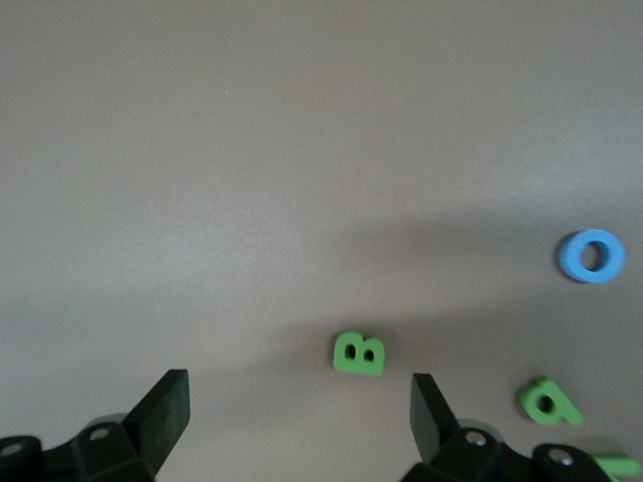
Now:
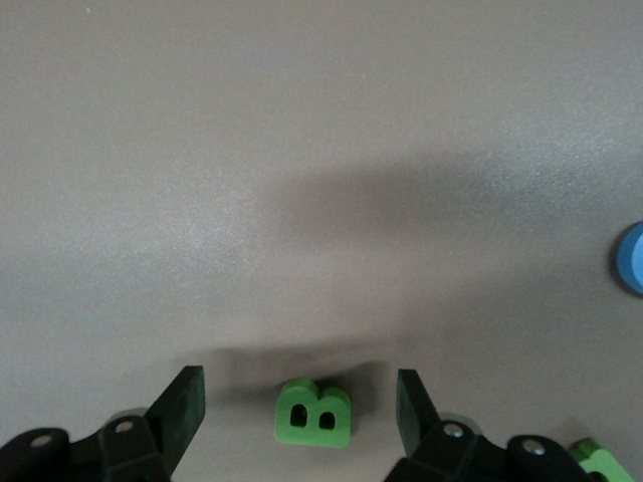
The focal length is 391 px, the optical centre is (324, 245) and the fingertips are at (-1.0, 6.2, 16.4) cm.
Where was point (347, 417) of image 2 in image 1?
[381, 354]
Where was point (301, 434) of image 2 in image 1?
[352, 364]
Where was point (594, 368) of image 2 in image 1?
[546, 328]
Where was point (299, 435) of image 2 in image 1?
[350, 365]
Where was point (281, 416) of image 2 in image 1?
[338, 352]
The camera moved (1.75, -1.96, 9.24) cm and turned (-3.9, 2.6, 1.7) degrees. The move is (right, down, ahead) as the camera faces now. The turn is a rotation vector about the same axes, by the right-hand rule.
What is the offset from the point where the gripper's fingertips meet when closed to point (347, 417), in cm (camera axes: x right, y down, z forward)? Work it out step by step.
Same point in image 1: (381, 354)
Lens distortion: small
With the camera's turn undone = (381, 354) rotated by (3.9, -2.6, -1.7) degrees = (365, 324)
Shift in y = 324 - 417 = -93 px
Pixels from centre = 324 - 245 = 79 px
Depth = (focal length * move down - pixels from centre * move ahead) / shift = (391 * (-1.96) - 79 * 9.24) / (-93) = (-766.36 - 729.96) / (-93) = -1496.32 / (-93) = 16.1 cm
Right of the camera = (x - centre x) * depth / focal length = (347 - 324) * 16.1 / 391 = 0.9 cm
Down from the camera = (y - centre y) * depth / focal length = (417 - 245) * 16.1 / 391 = 7.1 cm
From the fingertips = (right, down, depth) - fingertips = (0.9, 7.1, 16.1) - (-1.0, 6.2, 16.4) = (1.9, 0.9, -0.3) cm
Between the fingers? yes
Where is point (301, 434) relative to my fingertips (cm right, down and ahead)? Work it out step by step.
Same point in image 1: (352, 364)
Lens distortion: small
With the camera's turn undone = (352, 364) rotated by (3.9, -2.6, -1.7) degrees = (337, 335)
Shift in y = 335 - 434 = -99 px
Pixels from centre = 335 - 245 = 90 px
Depth = (focal length * move down - pixels from centre * move ahead) / shift = (391 * (-1.96) - 90 * 9.24) / (-99) = (-766.36 - 831.6) / (-99) = -1597.96 / (-99) = 16.1 cm
Right of the camera = (x - centre x) * depth / focal length = (301 - 324) * 16.1 / 391 = -0.9 cm
Down from the camera = (y - centre y) * depth / focal length = (434 - 245) * 16.1 / 391 = 7.8 cm
From the fingertips = (right, down, depth) - fingertips = (-0.9, 7.8, 16.1) - (-1.0, 6.2, 16.4) = (0.1, 1.6, -0.3) cm
Between the fingers? maybe
